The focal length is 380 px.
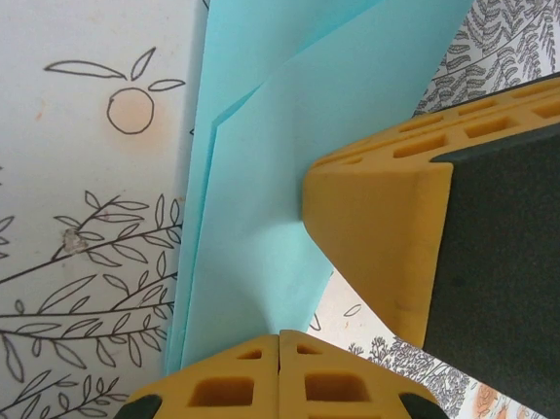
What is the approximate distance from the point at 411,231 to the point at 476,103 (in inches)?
1.83

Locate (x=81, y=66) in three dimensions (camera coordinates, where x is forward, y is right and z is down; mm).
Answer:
(61, -32, -23)

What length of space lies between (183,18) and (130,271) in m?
0.05

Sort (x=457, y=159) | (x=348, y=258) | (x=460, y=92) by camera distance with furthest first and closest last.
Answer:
(x=460, y=92) → (x=348, y=258) → (x=457, y=159)

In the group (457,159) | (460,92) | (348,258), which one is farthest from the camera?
(460,92)

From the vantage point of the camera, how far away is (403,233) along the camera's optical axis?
6.5 cm

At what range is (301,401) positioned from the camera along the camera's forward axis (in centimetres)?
6.1

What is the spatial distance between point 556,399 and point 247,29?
86 millimetres

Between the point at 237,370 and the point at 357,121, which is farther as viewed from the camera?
the point at 357,121

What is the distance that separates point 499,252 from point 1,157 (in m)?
0.08

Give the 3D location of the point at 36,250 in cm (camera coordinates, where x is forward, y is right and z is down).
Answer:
(6.1, -4.0, 0.7)

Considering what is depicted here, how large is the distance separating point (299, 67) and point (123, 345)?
70mm

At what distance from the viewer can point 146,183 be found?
0.07 metres

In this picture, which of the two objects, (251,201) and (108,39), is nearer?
(108,39)

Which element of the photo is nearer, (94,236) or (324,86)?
(94,236)

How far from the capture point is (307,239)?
3.84 inches

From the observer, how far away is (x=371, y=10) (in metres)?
0.10

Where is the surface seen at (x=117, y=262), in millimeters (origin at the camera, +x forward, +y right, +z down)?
(69, -30, 10)

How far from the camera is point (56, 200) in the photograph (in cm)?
6.2

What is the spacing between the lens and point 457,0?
0.380 ft

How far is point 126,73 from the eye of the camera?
2.57 inches

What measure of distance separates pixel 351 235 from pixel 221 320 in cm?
3.5

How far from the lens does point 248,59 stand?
0.261 feet
